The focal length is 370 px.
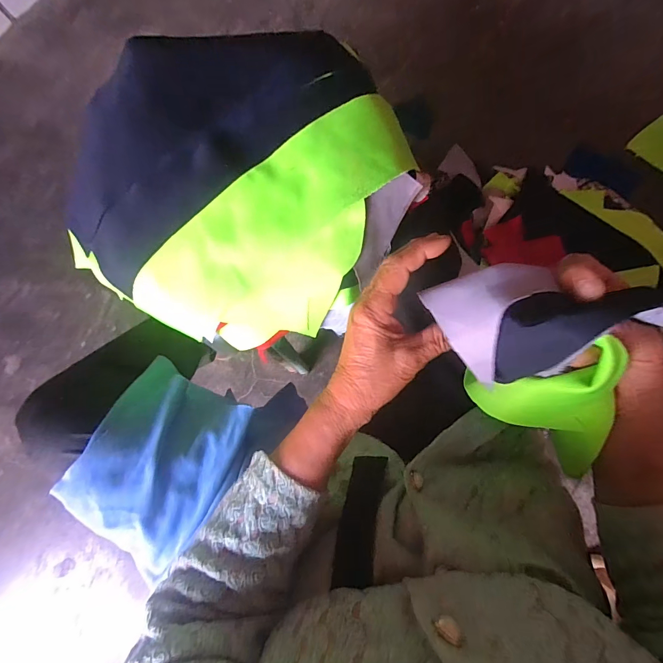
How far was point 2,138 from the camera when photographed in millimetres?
801

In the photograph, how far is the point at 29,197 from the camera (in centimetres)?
81.4

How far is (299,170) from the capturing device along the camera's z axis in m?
0.359

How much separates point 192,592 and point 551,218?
2.758 feet

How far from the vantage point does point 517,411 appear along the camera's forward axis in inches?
11.17

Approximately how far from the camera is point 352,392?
10.95 inches

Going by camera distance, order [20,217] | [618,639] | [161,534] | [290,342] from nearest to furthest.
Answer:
[618,639], [161,534], [290,342], [20,217]

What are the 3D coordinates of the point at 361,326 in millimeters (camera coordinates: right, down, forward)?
(22, -4, 278)

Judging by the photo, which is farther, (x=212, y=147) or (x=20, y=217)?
(x=20, y=217)

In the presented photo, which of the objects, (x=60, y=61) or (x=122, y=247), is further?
(x=60, y=61)

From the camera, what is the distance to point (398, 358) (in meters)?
0.269

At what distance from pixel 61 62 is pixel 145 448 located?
0.948m

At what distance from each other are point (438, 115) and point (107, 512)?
0.922 metres

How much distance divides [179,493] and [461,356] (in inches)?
12.07

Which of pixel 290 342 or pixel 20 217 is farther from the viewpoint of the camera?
pixel 20 217

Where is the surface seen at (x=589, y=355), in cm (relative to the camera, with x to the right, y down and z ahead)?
(16.0, 1.5, 23.2)

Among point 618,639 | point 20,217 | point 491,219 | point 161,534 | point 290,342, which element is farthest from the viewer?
point 20,217

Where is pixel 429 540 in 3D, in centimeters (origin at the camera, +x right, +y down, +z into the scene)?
(7.0, 15.0, 26.8)

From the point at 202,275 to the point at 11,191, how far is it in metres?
0.764

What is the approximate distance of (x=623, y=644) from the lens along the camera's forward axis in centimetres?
20.7

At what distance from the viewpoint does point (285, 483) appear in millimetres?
282

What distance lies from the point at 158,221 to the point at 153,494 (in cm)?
27.2

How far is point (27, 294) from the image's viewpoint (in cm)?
79.7
